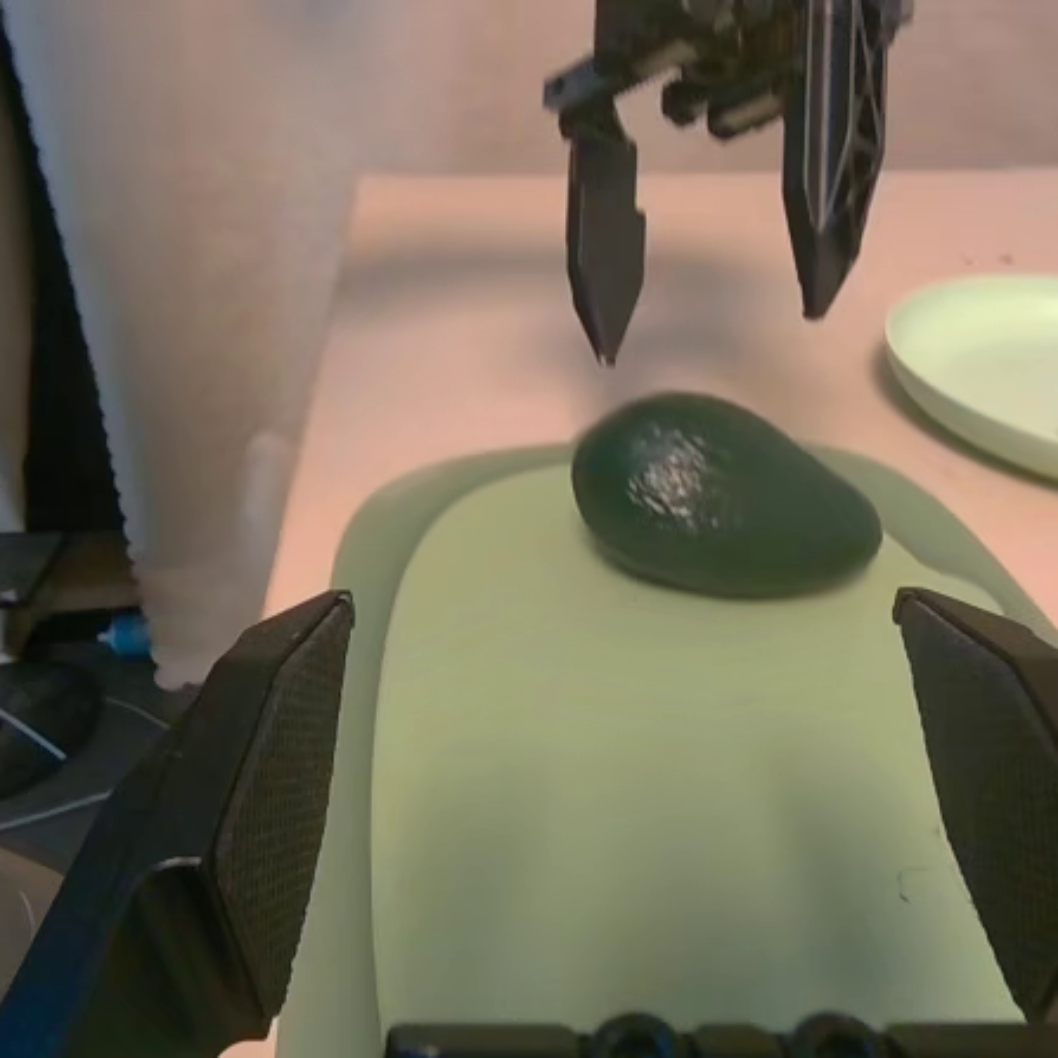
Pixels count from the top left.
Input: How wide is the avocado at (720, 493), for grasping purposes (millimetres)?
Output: 58 millimetres.
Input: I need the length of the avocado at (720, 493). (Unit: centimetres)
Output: 9.6 centimetres.
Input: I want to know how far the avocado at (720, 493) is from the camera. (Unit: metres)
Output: 0.271 metres.
